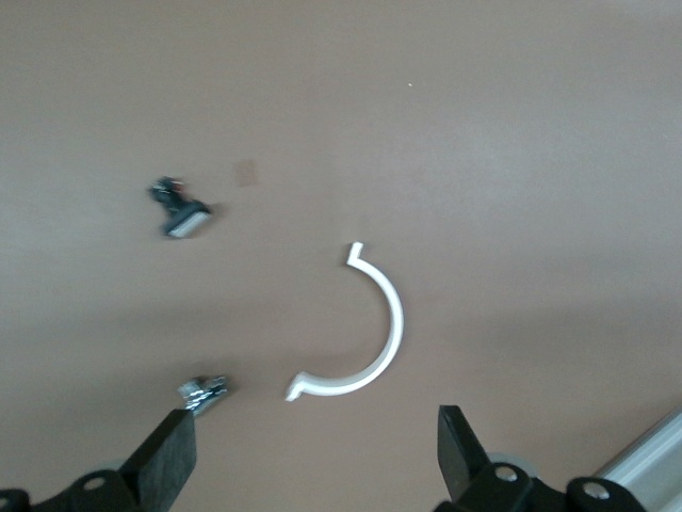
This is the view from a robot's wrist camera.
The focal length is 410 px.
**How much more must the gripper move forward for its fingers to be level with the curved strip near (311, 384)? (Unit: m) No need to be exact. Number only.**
0.30

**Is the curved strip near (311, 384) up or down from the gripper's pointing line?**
down

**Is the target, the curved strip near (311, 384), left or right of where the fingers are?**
left

